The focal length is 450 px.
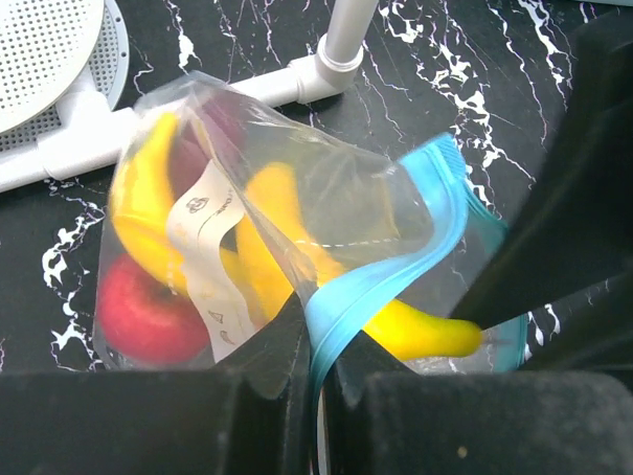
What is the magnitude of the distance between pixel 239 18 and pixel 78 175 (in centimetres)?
17.9

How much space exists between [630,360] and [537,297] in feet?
0.149

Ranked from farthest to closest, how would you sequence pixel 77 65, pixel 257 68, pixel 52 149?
pixel 257 68, pixel 52 149, pixel 77 65

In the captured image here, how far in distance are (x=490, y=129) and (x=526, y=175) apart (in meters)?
0.051

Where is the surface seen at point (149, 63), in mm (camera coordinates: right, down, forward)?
(-131, -137, 356)

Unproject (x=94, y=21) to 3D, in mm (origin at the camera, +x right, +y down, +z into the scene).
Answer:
(-140, -137, 287)

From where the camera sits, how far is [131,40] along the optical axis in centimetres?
35.7

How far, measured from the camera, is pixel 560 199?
0.146 metres

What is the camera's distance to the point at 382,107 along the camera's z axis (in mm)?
379

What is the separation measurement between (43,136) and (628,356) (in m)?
0.339

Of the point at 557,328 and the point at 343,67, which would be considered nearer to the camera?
the point at 343,67

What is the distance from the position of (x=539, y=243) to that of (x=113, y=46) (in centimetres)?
33.9

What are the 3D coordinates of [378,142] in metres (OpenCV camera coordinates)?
(0.051, -0.078, 0.373)

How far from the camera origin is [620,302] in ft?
0.403

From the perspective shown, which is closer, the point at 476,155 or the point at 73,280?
the point at 73,280

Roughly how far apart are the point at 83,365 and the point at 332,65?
274 mm

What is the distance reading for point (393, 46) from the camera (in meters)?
0.390

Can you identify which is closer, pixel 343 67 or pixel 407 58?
pixel 343 67

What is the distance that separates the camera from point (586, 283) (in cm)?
17.3

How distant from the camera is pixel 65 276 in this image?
322 mm

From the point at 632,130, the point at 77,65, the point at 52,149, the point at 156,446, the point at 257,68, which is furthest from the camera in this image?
the point at 257,68

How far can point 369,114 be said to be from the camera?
0.376 metres

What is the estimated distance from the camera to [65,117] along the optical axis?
12.12 inches
